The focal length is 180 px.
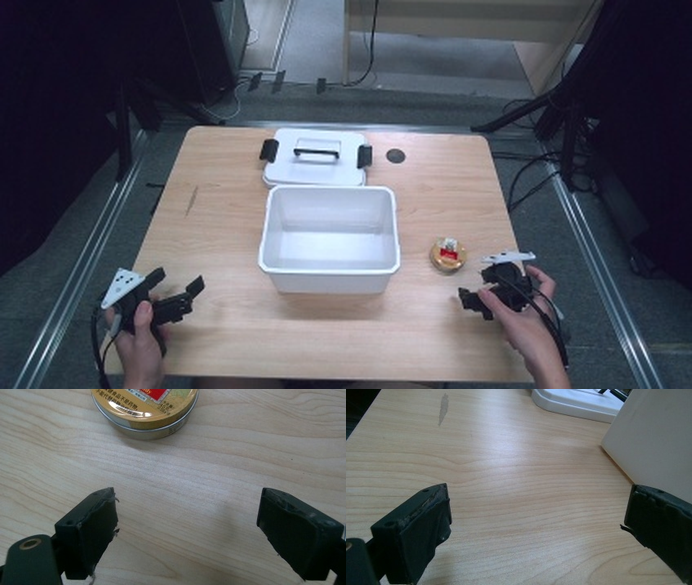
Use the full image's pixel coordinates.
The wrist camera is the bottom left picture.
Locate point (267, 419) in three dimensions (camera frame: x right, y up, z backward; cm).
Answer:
(7.2, 5.1, -13.4)

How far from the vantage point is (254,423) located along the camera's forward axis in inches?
5.21

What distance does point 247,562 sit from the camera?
0.364ft

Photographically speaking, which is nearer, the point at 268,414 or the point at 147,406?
the point at 147,406

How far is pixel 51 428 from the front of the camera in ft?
0.405

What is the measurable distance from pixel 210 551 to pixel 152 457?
73 millimetres

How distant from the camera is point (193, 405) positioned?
116 millimetres

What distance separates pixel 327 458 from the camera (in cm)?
12.9

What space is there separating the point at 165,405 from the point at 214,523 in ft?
0.261

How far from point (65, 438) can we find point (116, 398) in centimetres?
4.8

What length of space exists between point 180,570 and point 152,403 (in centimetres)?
10.1

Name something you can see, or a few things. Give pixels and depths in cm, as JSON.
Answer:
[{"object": "tin", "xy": [145, 408], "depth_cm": 10.4}]

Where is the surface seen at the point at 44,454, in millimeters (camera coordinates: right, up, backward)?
(-87, 22, -119)

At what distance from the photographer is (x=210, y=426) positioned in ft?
0.426

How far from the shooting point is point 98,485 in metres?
0.117

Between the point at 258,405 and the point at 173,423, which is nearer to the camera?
the point at 173,423

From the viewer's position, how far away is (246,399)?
13.6 centimetres
